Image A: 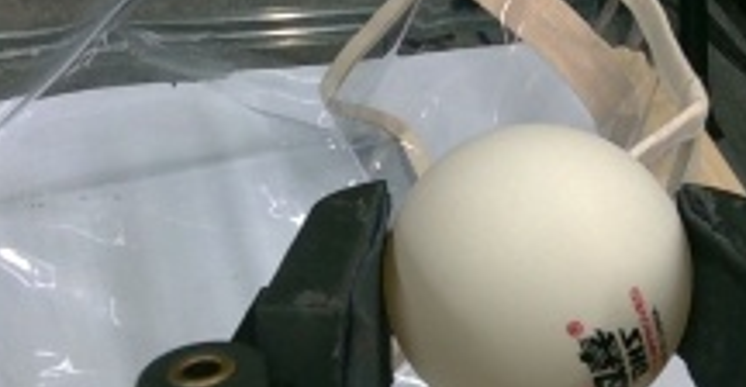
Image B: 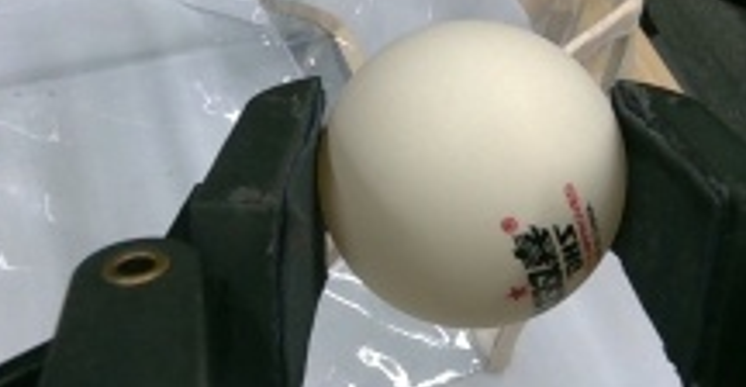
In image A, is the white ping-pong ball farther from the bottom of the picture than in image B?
no

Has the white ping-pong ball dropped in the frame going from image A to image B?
no

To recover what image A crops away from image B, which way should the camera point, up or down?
down

